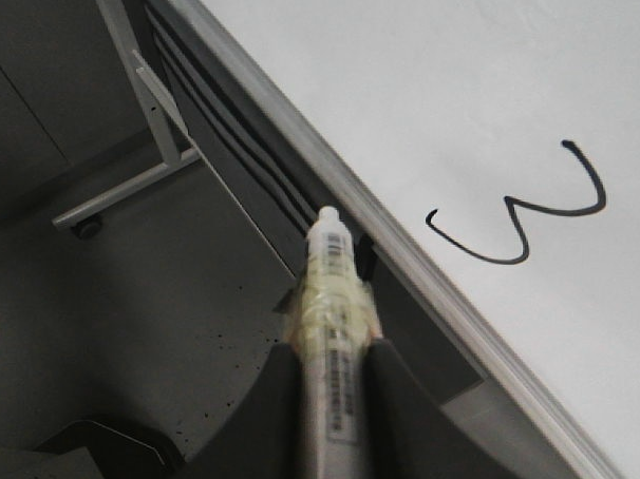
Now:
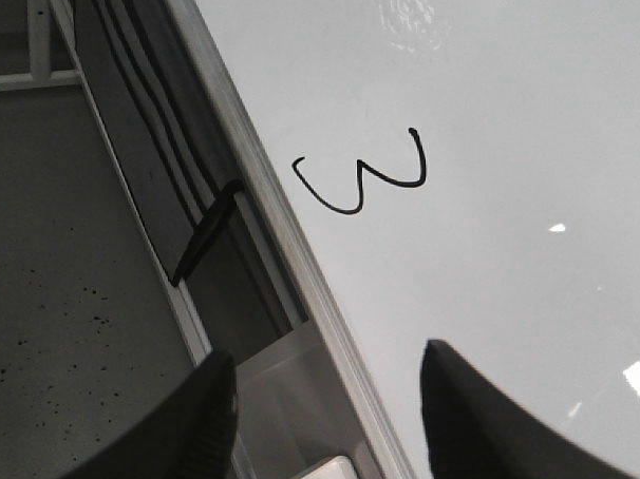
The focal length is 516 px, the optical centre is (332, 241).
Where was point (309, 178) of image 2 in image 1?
[451, 232]
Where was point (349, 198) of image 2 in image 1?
[509, 245]
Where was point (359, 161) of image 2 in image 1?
[507, 199]
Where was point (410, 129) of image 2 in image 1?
[563, 142]
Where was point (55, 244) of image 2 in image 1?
[230, 306]
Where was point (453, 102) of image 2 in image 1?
[615, 91]
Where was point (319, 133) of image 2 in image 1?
[446, 177]
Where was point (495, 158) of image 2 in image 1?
out of view
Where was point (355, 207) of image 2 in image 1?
[520, 254]
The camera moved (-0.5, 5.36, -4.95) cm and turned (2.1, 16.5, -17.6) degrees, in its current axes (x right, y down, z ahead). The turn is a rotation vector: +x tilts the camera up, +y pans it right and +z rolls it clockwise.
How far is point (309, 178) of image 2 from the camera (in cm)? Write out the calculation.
Match in image 1: (451, 232)
Lens distortion: small
Without the rotation = (451, 232) rotated by (-2.1, -16.5, 17.6) degrees = (297, 264)
Shift in y = 264 - 178 = 86 px
Pixels from centre = 264 - 241 = 23 px
Depth = (focal length * move down - pixels from centre * move ahead) / shift = (516 * 5.36 - 23 * (-4.95)) / 86 = (2765.76 - (-113.85)) / 86 = 2879.61 / 86 = 33.5 cm
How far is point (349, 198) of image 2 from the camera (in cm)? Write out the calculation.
Match in image 1: (509, 245)
Lens distortion: small
Without the rotation = (509, 245) rotated by (-2.1, -16.5, 17.6) degrees = (345, 292)
Shift in y = 292 - 198 = 94 px
Pixels from centre = 292 - 241 = 51 px
Depth = (focal length * move down - pixels from centre * move ahead) / shift = (516 * 5.36 - 51 * (-4.95)) / 94 = (2765.76 - (-252.45)) / 94 = 3018.21 / 94 = 32.1 cm
